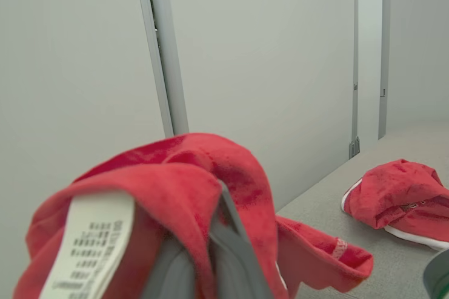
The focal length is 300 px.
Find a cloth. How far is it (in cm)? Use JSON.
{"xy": [399, 200], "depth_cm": 42.6}
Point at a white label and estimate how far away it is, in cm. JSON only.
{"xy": [100, 216], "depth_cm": 8.3}
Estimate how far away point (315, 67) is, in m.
1.162
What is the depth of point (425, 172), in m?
0.430
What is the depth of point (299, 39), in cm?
105.2
